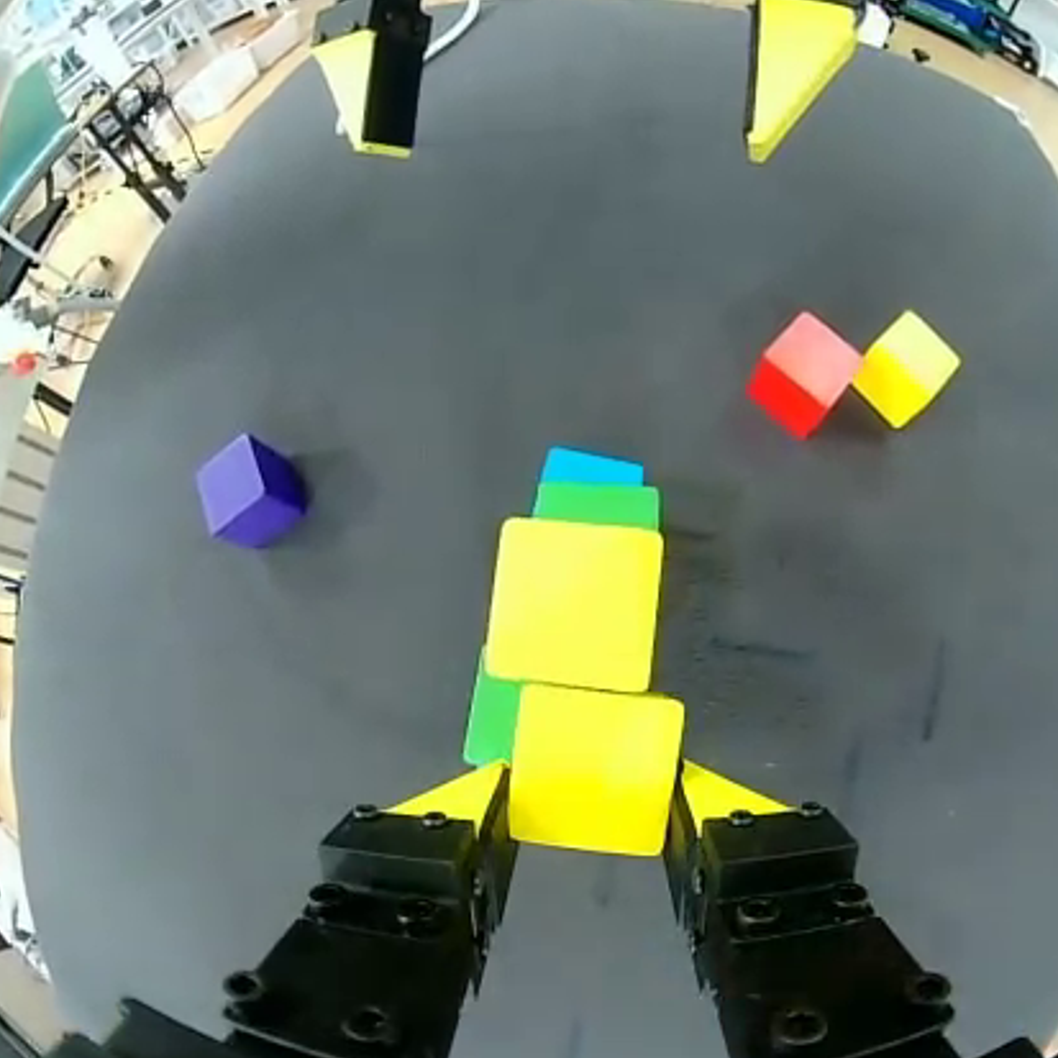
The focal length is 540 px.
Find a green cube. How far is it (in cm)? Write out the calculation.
Position in the image: (559, 500)
Opposite edges: (537, 496), (660, 509)
Size in the image = sqrt((660 - 537)^2 + (509 - 496)^2) = 124 px
Real size: about 2.9 cm
Depth = focal length * real size / size in the image = 540 * 2.9 / 124 = 12.6 cm
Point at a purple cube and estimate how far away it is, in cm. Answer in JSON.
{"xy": [252, 493], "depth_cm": 16.3}
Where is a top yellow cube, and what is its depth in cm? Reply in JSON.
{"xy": [908, 365], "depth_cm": 17.2}
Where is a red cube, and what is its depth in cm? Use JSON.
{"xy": [800, 377], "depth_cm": 17.2}
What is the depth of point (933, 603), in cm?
18.5
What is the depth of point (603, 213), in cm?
21.7
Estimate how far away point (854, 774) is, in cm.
17.5
